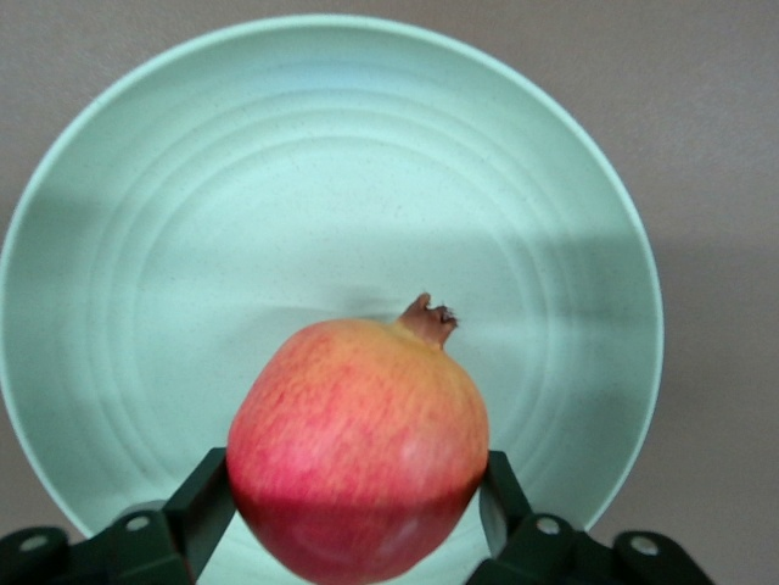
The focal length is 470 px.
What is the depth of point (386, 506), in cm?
12.0
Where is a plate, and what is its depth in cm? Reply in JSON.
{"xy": [293, 171], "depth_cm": 16.6}
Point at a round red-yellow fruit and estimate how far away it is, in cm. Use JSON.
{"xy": [358, 439], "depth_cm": 12.1}
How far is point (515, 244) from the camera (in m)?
0.172
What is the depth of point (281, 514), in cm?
12.2
